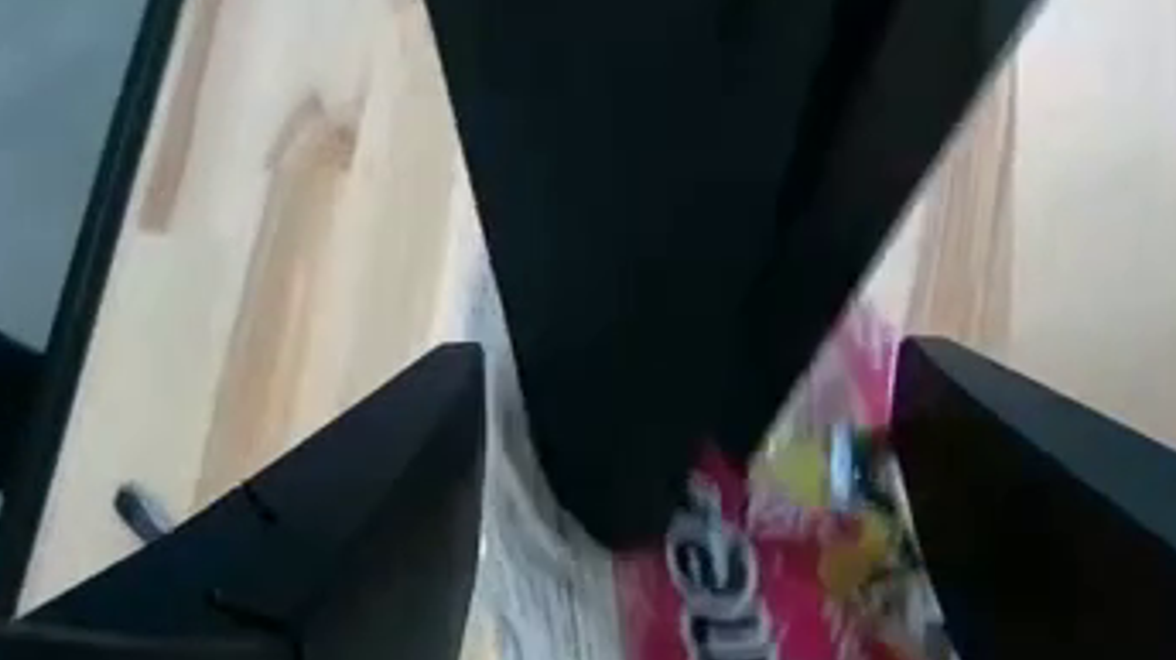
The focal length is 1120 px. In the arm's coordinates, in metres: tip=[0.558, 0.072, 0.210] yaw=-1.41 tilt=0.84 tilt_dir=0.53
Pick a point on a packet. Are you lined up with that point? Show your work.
Packet: at (801, 579)
Going straight down, the gripper lands at: (713, 403)
Error right in the picture ≈ 0.010 m
Error up in the picture ≈ -0.018 m
Picture right, in the arm's axes = (cos(yaw), sin(yaw)) = (cos(-1.41), sin(-1.41)) = (0.160, -0.987)
Picture up, in the arm's axes = (-sin(yaw), cos(yaw)) = (0.987, 0.160)
Move = error right × picture right + error up × picture up = 0.010 × (0.160, -0.987) + (-0.018) × (0.987, 0.160) = (-0.016, -0.013) m
Goal = tip + move = (0.558, 0.072) + (-0.016, -0.013) = (0.542, 0.059) m
Length of the move = √((-0.016)² + (-0.013)²) = 0.021 m
Lined up (within 0.02 m)? 0.021 ≥ 0.02, so no
